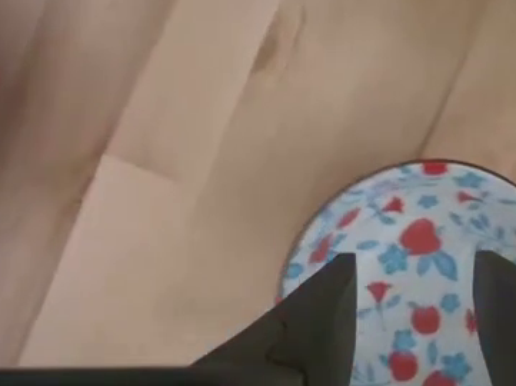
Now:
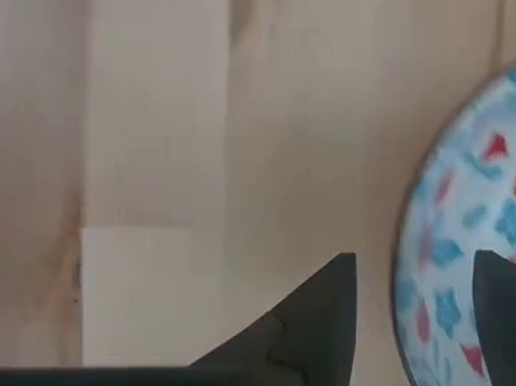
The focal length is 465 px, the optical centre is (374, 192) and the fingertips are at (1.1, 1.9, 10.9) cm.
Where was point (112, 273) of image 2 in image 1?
[112, 193]
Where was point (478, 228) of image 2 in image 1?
[366, 254]
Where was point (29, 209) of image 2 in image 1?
[74, 129]
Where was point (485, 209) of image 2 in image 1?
[376, 243]
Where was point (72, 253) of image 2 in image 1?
[90, 169]
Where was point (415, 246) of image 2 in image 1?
[310, 247]
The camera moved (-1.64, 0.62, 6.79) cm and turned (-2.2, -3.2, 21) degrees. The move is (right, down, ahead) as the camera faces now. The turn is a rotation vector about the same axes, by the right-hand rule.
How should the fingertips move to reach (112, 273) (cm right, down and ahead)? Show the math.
In image 1: (112, 193)
Lens distortion: small
Without the rotation = (112, 193) rotated by (2.2, 3.2, -21) degrees = (159, 262)
Disparity in x = 159 - 112 = 47 px
Pixels from centre = 159 - 374 = -215 px
Depth = (focal length * move right - pixels from centre * move ahead) / disparity = (465 * (-1.64) - (-215) * 6.79) / 47 = (-762.6 - (-1459.85)) / 47 = 697.25 / 47 = 14.8 cm
Right of the camera = (x - centre x) * depth / focal length = (112 - 374) * 14.8 / 465 = -8.3 cm
Down from the camera = (y - centre y) * depth / focal length = (273 - 192) * 14.8 / 465 = 2.6 cm
From the fingertips = (right, down, depth) - fingertips = (-8.3, 2.6, 14.8) - (1.1, 1.9, 10.9) = (-9.4, 0.7, 3.9) cm
Between the fingers? no
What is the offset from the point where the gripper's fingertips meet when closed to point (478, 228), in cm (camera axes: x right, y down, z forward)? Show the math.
In image 1: (366, 254)
Lens distortion: small
Without the rotation = (366, 254) rotated by (2.2, 3.2, -21) degrees = (411, 230)
Disparity in x = 411 - 478 = -67 px
Pixels from centre = 411 - 374 = 37 px
Depth = (focal length * move right - pixels from centre * move ahead) / disparity = (465 * (-1.64) - 37 * 6.79) / (-67) = (-762.6 - 251.23) / (-67) = -1013.83 / (-67) = 15.1 cm
Right of the camera = (x - centre x) * depth / focal length = (478 - 374) * 15.1 / 465 = 3.4 cm
Down from the camera = (y - centre y) * depth / focal length = (228 - 192) * 15.1 / 465 = 1.2 cm
From the fingertips = (right, down, depth) - fingertips = (3.4, 1.2, 15.1) - (1.1, 1.9, 10.9) = (2.3, -0.7, 4.2) cm
Between the fingers? no
